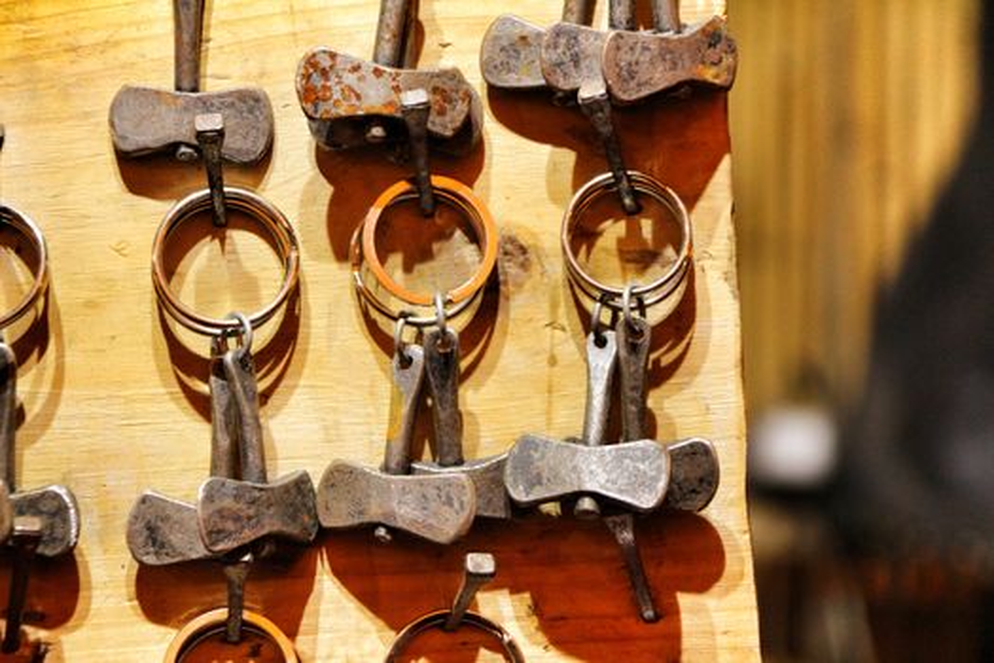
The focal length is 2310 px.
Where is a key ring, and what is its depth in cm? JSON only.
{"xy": [398, 290], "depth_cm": 51.5}
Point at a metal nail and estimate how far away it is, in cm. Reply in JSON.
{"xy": [470, 586], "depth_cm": 48.8}
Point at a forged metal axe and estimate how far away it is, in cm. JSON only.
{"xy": [394, 482], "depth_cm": 49.9}
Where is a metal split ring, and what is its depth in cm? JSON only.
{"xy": [254, 213], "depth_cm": 53.1}
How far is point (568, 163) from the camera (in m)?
0.53
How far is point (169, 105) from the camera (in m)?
0.53
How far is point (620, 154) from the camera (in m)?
0.52
